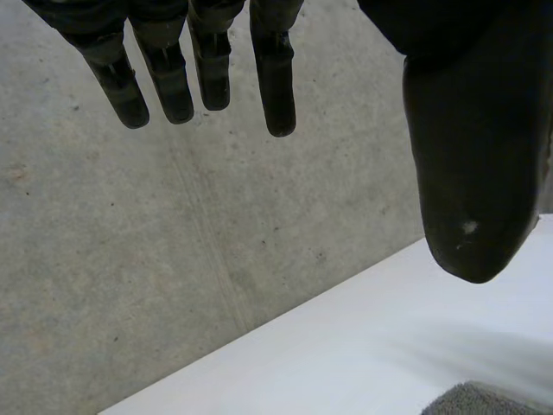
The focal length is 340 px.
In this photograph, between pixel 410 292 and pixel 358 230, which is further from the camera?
pixel 358 230

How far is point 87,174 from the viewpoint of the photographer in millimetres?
569

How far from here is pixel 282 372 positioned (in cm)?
48.4

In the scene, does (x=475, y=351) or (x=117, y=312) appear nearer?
(x=475, y=351)

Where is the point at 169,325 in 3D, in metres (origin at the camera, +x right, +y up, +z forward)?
(-0.193, -0.207, 0.608)

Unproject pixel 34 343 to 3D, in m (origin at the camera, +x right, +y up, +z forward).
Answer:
(-0.380, -0.209, 0.526)

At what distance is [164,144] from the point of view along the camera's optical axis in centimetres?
62.2

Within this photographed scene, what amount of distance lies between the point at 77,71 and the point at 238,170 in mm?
325

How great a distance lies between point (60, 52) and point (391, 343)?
69.2cm

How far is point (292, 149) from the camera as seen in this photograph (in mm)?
726

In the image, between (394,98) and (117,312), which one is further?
(394,98)

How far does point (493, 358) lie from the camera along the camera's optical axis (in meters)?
0.367

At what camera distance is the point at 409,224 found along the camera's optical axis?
84.6cm

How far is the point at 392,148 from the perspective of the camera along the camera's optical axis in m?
0.835

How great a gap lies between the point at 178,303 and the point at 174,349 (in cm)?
8.3

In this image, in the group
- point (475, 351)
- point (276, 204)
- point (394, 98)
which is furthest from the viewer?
point (394, 98)

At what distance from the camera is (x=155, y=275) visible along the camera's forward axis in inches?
23.73

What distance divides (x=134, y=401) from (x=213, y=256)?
0.887 feet

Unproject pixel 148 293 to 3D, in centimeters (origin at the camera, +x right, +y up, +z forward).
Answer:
(-22.8, -14.7, 59.7)

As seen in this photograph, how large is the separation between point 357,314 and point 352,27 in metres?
0.658

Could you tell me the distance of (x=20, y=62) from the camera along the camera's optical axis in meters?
0.540

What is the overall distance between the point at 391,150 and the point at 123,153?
60.4cm

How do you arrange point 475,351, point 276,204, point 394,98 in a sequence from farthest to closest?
point 394,98, point 276,204, point 475,351
